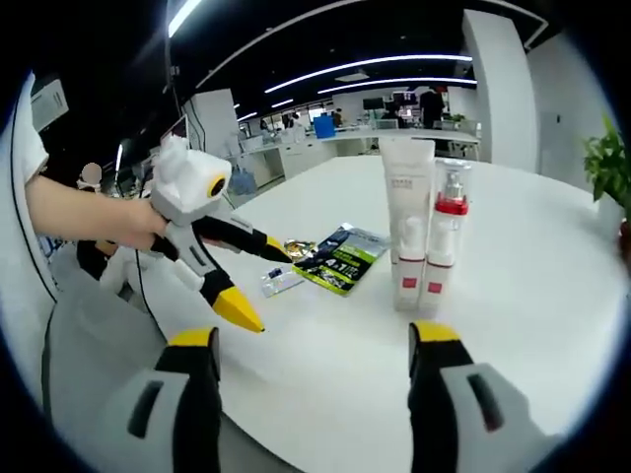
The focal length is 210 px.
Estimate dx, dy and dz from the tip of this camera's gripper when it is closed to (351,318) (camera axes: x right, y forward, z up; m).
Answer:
(0.035, 0.106, -0.046)

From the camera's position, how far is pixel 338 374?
0.17 metres

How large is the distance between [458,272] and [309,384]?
0.25 metres

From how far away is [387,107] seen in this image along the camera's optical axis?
400.6 centimetres

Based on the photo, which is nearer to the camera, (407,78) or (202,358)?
(202,358)

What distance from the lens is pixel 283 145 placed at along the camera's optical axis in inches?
113.37

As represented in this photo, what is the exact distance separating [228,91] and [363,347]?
5.41m

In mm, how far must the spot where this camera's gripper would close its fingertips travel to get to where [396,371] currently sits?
112

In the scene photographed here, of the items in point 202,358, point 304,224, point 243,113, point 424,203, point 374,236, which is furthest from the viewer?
point 243,113

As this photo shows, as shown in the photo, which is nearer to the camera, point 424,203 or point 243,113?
point 424,203

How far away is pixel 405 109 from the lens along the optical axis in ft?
12.32

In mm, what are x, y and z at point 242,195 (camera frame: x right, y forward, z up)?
(-1286, 3516, 715)

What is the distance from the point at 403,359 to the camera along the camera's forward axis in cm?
17.0

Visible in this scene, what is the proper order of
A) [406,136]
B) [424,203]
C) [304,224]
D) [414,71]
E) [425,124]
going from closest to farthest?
[424,203]
[304,224]
[406,136]
[425,124]
[414,71]

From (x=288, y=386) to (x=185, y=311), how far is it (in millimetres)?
226

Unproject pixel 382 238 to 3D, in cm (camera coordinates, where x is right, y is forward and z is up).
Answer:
(12.4, 36.2, -0.7)

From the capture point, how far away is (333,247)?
36.6 centimetres

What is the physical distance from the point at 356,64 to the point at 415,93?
1509mm

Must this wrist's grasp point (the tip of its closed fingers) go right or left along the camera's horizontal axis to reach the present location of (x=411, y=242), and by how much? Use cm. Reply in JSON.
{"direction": "right", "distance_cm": 8.0}

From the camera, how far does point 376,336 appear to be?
204 millimetres

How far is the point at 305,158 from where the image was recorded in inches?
110.12

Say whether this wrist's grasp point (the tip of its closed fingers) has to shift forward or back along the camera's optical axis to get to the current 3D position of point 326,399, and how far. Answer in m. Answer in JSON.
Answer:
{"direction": "forward", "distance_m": 0.023}

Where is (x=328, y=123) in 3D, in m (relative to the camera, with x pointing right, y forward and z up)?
(0.220, 2.698, 1.629)

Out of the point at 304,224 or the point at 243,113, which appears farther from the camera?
the point at 243,113

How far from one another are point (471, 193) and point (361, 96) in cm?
552.5

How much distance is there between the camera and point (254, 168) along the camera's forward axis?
357.0 cm

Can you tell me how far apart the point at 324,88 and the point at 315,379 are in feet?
20.51
